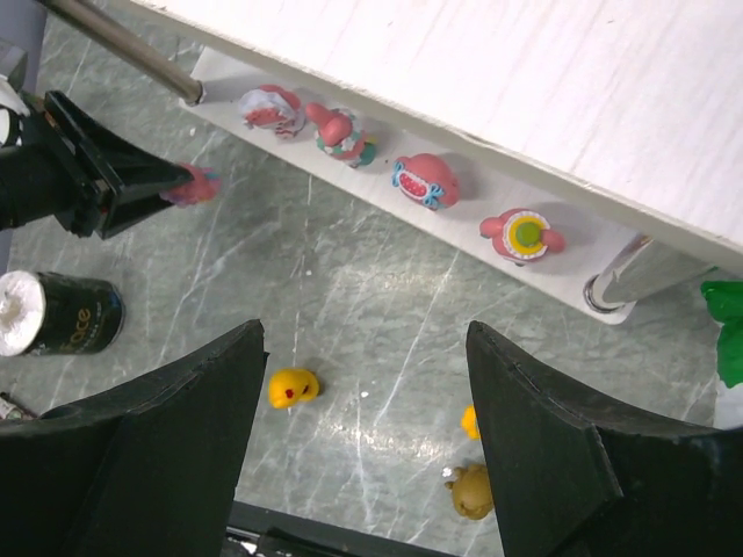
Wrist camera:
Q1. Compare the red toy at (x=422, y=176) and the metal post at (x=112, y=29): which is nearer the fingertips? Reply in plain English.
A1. Between the red toy at (x=422, y=176) and the metal post at (x=112, y=29), the closer to the fingers is the red toy.

